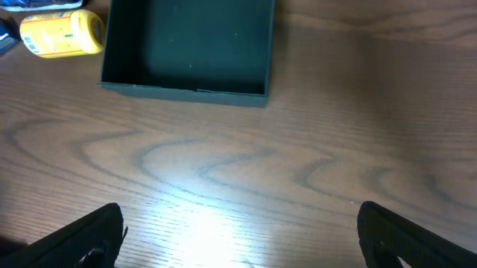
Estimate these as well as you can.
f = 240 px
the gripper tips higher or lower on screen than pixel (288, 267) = Higher.
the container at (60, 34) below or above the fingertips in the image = Above.
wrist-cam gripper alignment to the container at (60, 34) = 230mm to the left and 59mm up.
